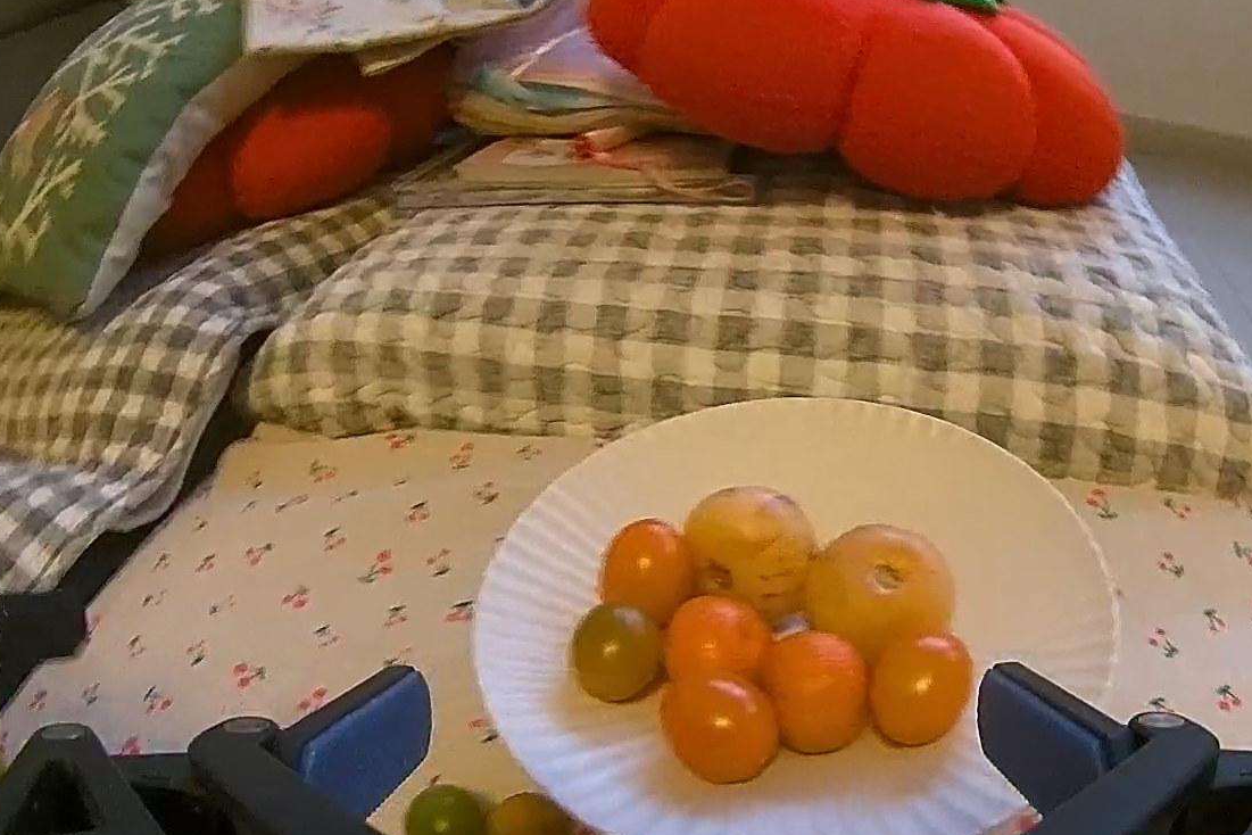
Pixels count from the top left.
In a mirrored copy of this image, which would be further right, the green tomato @ (619, 644) or the orange fruit @ (814, 679)?
the green tomato

Could the gripper sweep through the whole left half of the photo and hit the green pillow @ (88, 172)?
yes

Which way would you flick the orange fruit @ (814, 679), left or right from the camera's view, to shrink its gap to the green tomato @ (619, 644)?
left

